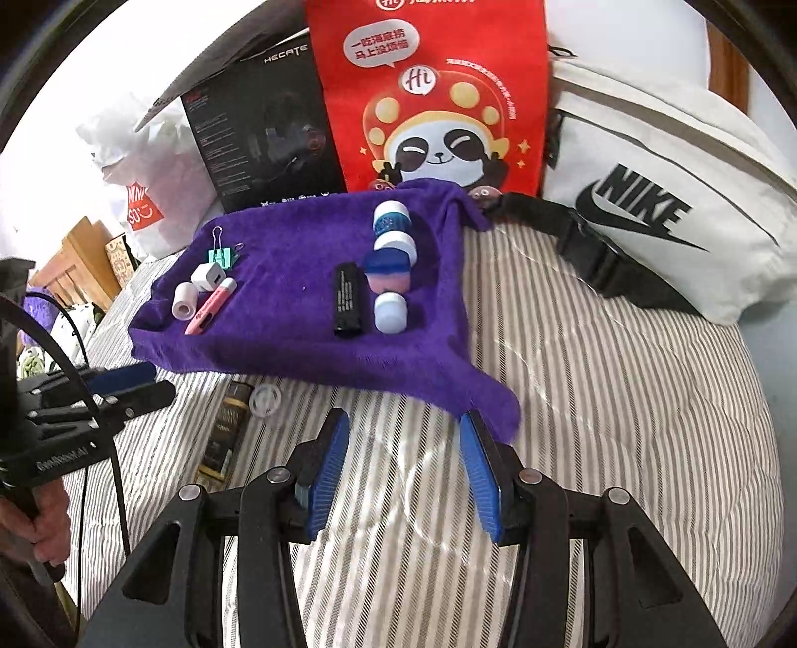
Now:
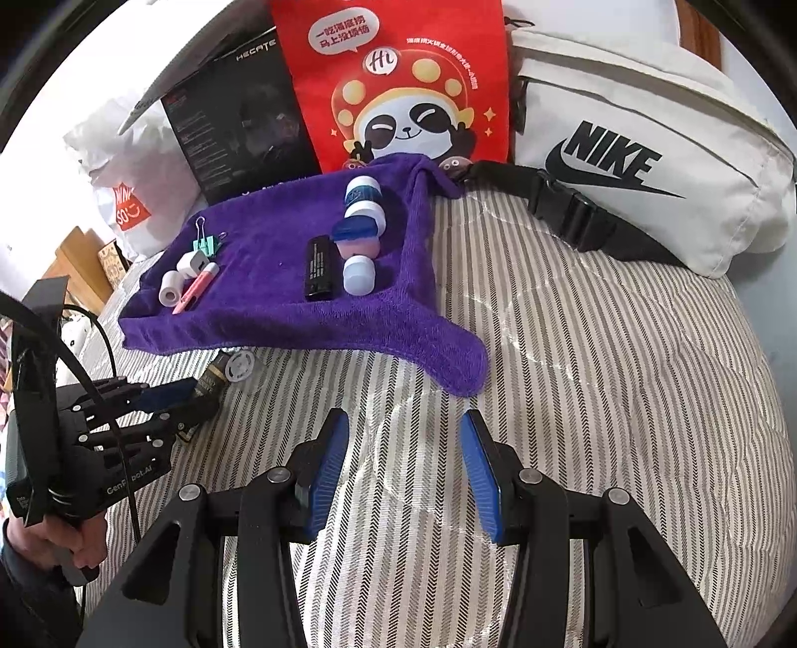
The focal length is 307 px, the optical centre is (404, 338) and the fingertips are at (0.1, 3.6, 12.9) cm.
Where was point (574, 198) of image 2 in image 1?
[605, 245]
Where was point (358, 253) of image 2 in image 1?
[390, 289]
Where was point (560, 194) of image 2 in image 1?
[590, 239]
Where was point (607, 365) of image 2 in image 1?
[624, 418]
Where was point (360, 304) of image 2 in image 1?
[393, 348]
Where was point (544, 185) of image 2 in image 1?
[575, 228]
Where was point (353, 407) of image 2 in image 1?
[385, 451]
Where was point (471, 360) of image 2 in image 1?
[505, 415]
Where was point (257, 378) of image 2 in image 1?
[282, 412]
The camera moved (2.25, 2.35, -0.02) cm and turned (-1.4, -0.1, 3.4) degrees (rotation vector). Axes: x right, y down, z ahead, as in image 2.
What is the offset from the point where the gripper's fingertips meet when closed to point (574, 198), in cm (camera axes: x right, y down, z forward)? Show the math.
Same point in image 1: (605, 245)
Lens distortion: too large to triangulate
Depth by eye ≈ 20.5 cm
Right of the camera ≈ 14.0 cm
Down from the camera ≈ -11.6 cm
From the fingertips = (right, down, depth) − fingertips = (14.0, -11.6, 20.5) − (0.1, 3.6, 12.9) = (13.9, -15.2, 7.6) cm
Between the fingers? no
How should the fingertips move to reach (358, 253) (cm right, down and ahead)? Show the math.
Same point in image 1: (390, 289)
Lens distortion: too large to triangulate
Depth by eye ≈ 23.7 cm
Right of the camera ≈ -3.7 cm
Down from the camera ≈ -6.8 cm
From the fingertips = (right, down, depth) − fingertips = (-3.7, -6.8, 23.7) − (0.1, 3.6, 12.9) = (-3.8, -10.4, 10.8) cm
Between the fingers? no
